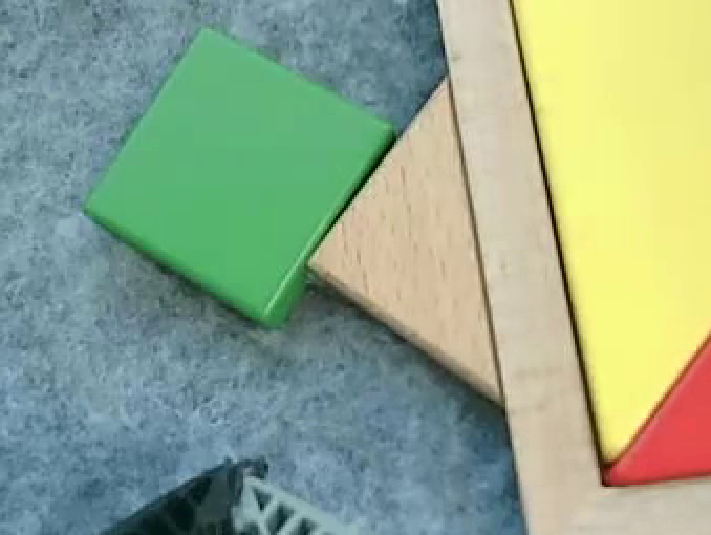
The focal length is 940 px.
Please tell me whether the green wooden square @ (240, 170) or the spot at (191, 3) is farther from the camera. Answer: the spot at (191, 3)
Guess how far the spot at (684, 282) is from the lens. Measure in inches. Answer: 5.0 inches
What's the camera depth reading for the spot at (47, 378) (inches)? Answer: 5.9 inches
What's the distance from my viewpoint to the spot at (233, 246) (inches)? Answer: 5.4 inches
